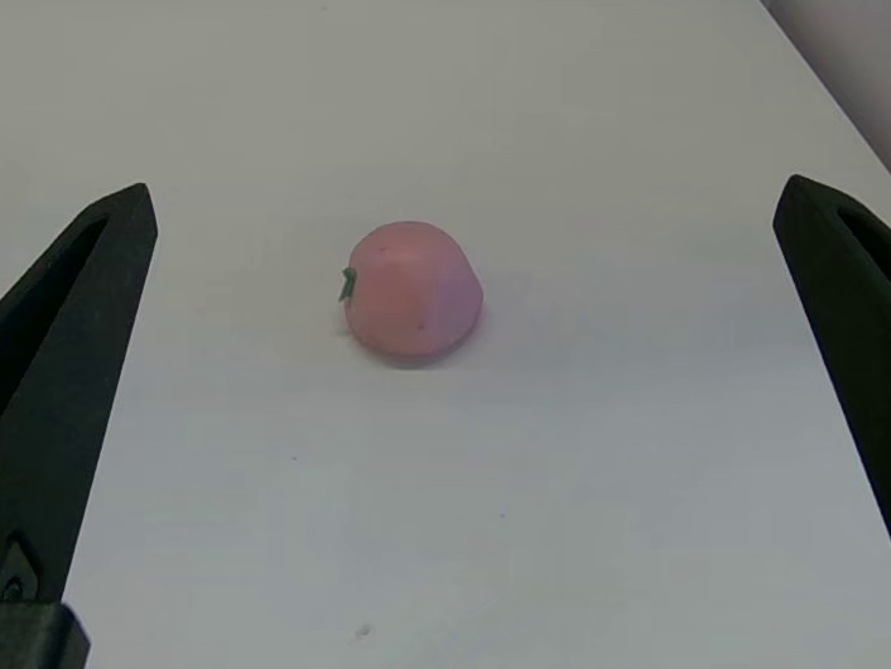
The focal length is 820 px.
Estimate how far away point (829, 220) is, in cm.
10.9
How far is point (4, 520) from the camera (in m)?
0.07
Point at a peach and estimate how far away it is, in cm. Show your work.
Location: (412, 289)
Endpoints: (412, 221), (412, 364)
Size in pixels = 364 - 221 = 143 px
Real size ≈ 6.3 cm
Distance from the camera = focal length · real size / size in pixels = 820 · 6.3 / 143 = 36.1 cm
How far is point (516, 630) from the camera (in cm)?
27.4
